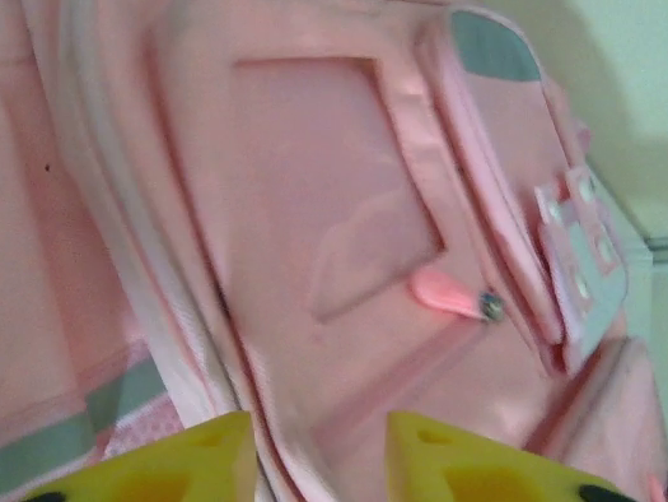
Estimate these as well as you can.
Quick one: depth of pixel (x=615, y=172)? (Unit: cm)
58.9
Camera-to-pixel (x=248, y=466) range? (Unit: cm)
8.5
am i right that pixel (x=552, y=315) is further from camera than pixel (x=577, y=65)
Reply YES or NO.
NO
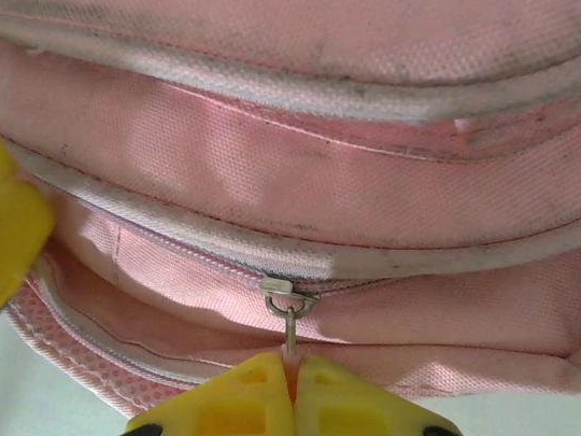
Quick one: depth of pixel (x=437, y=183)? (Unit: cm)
9.6
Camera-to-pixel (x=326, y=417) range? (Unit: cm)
7.1
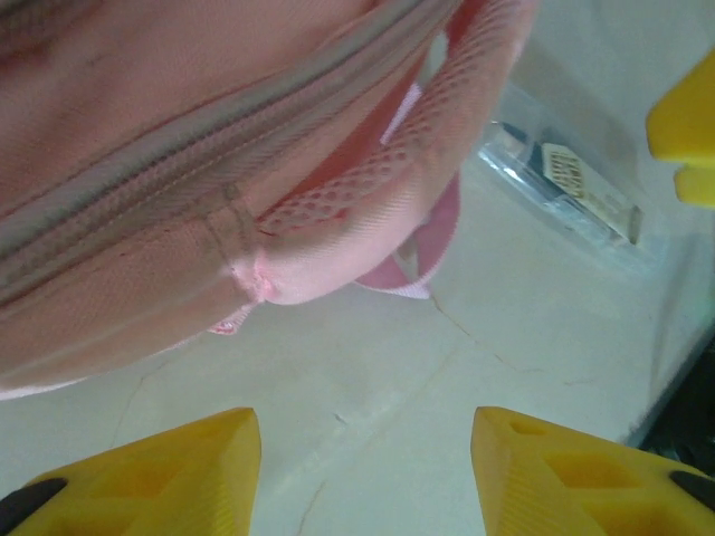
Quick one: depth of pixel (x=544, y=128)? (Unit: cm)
22.9
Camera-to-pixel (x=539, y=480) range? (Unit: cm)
6.2
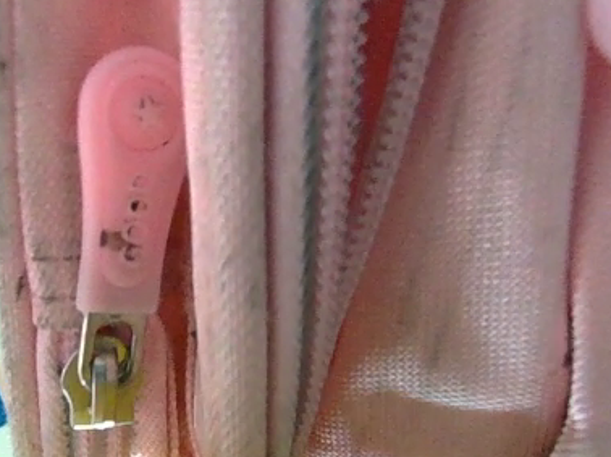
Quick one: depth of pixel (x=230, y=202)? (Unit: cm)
6.8
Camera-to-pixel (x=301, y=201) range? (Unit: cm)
7.0
